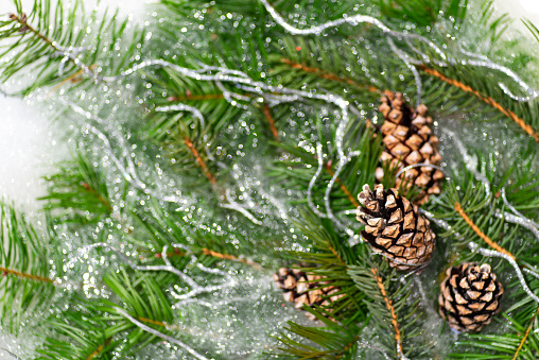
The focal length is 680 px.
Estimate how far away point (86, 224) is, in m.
0.35
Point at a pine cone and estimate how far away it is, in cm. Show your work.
Location: (410, 146)
Opposite edges: (389, 91), (428, 200)
Size in the image = sqrt((428 - 389)^2 + (200 - 91)^2) = 116 px
Actual size ≈ 5.6 cm
Distance from the camera = focal length * actual size / size in the image = 680 * 5.6 / 116 = 32.8 cm
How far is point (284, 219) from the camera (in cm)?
34.6
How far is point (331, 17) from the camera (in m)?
0.34
